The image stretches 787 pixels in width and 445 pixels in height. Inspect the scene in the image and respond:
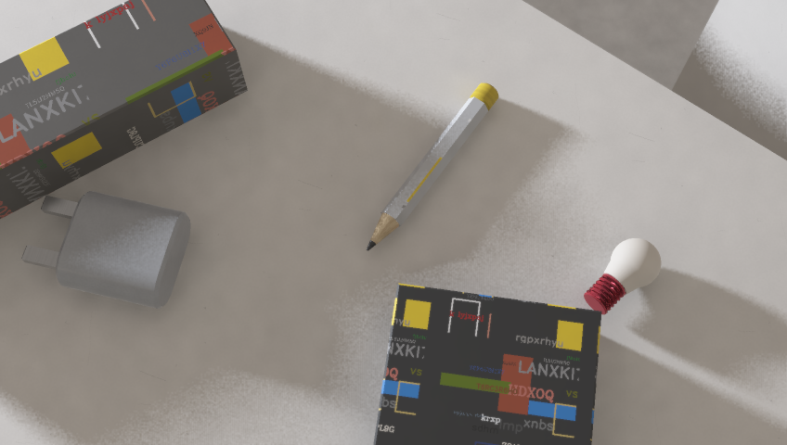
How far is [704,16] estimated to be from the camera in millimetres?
1049

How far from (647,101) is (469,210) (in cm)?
9.4

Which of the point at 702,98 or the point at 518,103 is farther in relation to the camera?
the point at 702,98

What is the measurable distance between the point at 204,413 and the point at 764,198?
0.246m

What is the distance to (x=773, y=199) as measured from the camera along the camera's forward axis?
1.427 feet

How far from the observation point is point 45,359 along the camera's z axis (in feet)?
1.349

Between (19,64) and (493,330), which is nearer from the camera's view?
(493,330)

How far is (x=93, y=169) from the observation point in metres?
0.438

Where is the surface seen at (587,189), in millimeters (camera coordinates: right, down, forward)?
(82, -14, 437)

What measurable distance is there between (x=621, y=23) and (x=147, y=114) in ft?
2.367

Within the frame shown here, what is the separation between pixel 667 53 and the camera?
103.4cm

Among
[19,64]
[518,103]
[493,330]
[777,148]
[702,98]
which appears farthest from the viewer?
[702,98]

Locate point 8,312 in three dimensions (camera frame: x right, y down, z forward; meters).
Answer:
(-0.155, 0.037, 0.418)

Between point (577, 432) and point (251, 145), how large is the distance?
18.2 centimetres

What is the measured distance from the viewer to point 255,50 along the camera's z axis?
0.461m

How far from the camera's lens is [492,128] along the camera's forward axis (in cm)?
44.7

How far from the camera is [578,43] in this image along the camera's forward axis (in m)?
0.462
